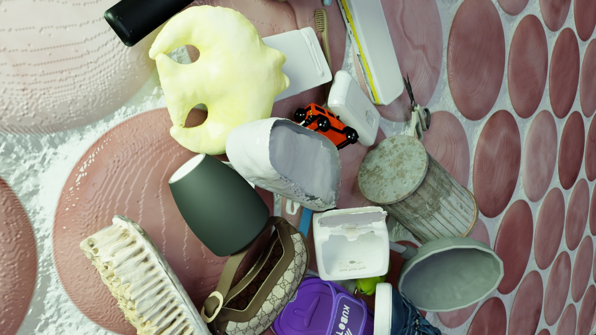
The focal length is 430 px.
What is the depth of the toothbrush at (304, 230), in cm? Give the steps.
Edges: (307, 208), (289, 302)
True size across the view ≈ 13.8 cm
Size in the image = √((307 − 289)² + (302 − 208)²) = 96 px
Depth = focal length × true size ÷ size in the image = 430 × 13.8 ÷ 96 = 61.8 cm
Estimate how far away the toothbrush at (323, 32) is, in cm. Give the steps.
Edges: (319, 9), (330, 109)
True size across the view ≈ 14.9 cm
Size in the image = √((330 − 319)² + (109 − 9)²) = 101 px
Depth = focal length × true size ÷ size in the image = 430 × 14.9 ÷ 101 = 63.4 cm
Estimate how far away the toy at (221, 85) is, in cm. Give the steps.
Edges: (168, 20), (268, 118)
True size across the view ≈ 16.0 cm
Size in the image = √((268 − 168)² + (118 − 20)²) = 140 px
Depth = focal length × true size ÷ size in the image = 430 × 16.0 ÷ 140 = 49.1 cm
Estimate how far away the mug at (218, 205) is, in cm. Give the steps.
Edges: (183, 164), (249, 243)
True size across the view ≈ 12.0 cm
Size in the image = √((249 − 183)² + (243 − 164)²) = 103 px
Depth = focal length × true size ÷ size in the image = 430 × 12.0 ÷ 103 = 50.1 cm
